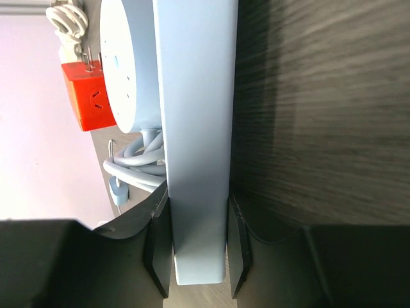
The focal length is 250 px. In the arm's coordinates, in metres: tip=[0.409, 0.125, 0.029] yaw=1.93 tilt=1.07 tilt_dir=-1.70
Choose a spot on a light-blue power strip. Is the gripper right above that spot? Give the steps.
Light-blue power strip: pixel (195, 96)
Where the gripper would land: (224, 176)
Offset right in the image: about 0.028 m (as if seen from straight overhead; perspective puts the point's pixel left of the landing spot)
Offset up in the image: about 0.060 m
Image right, in the arm's axes = (cos(yaw), sin(yaw)) = (cos(1.93), sin(1.93)) = (-0.352, 0.936)
Image up, in the arm's axes = (-sin(yaw), cos(yaw)) = (-0.936, -0.352)
Move = offset right * image right + offset up * image up = 0.028 * (-0.352, 0.936) + 0.060 * (-0.936, -0.352) = (-0.066, 0.005) m
New position = tip + move = (0.409, 0.125) + (-0.066, 0.005) = (0.343, 0.130) m
Length of the move = sqrt((-0.066)^2 + 0.005^2) = 0.066 m
Lined up (within 0.02 m)? 0.066 >= 0.02, so no
